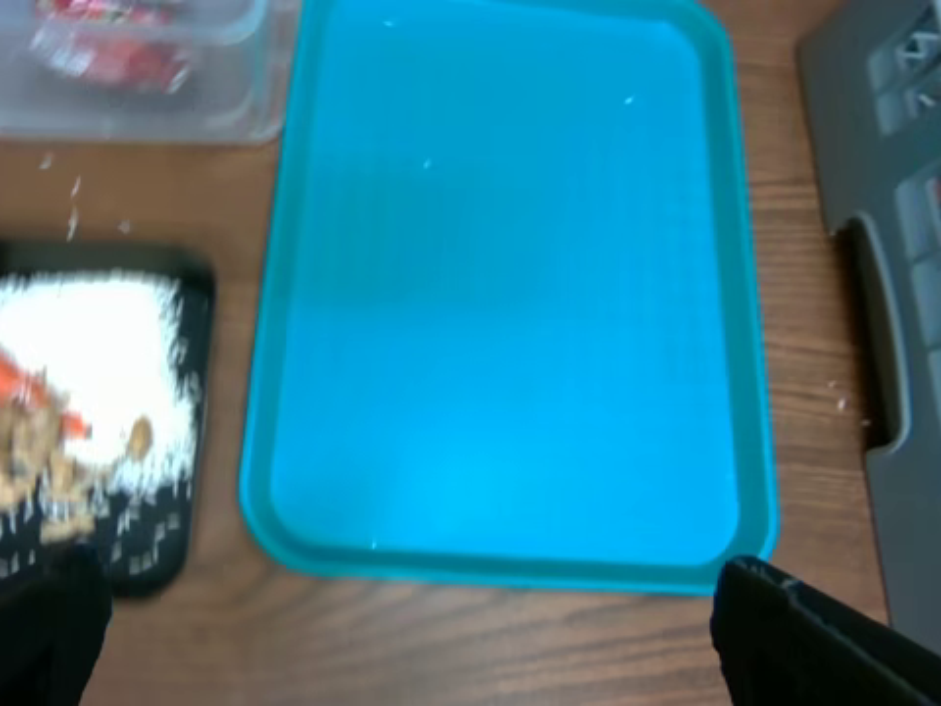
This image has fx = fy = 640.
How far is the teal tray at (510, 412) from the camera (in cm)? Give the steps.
True size ≈ 30.2 cm
Opposite edges: (263, 297), (755, 297)
Size in pixels = 755 - 263 = 492 px
Distance = focal length * true size / size in pixels = 640 * 30.2 / 492 = 39.3 cm
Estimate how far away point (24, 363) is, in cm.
35.1
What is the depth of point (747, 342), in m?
0.390
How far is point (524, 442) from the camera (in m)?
0.371
